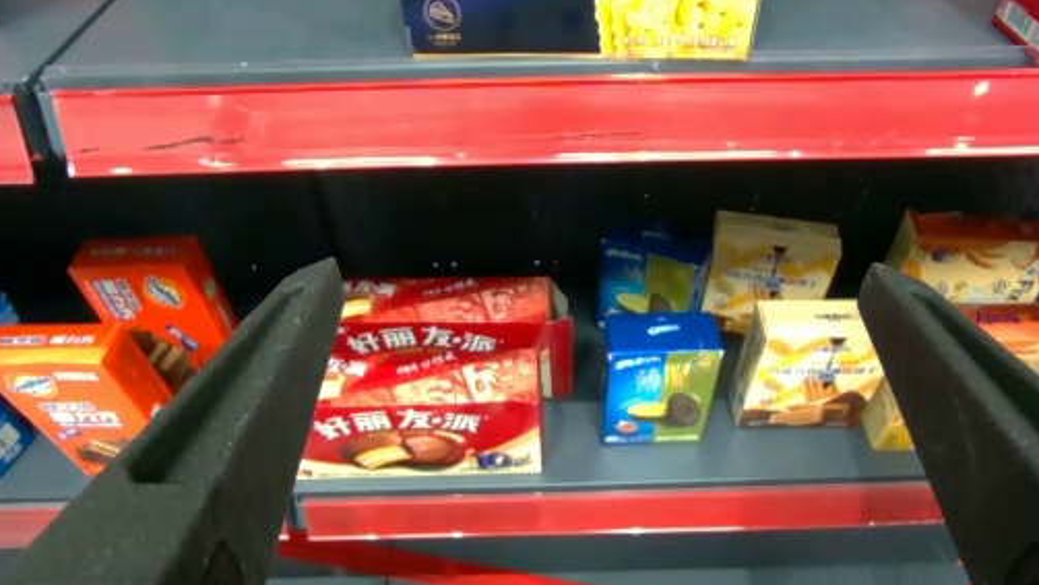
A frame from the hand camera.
**Can you tell how far the blue box at x=666, y=346 is from the camera, in millimetres?**
570 millimeters

**Is the blue box at x=666, y=346's width under 200 millimeters?**
yep

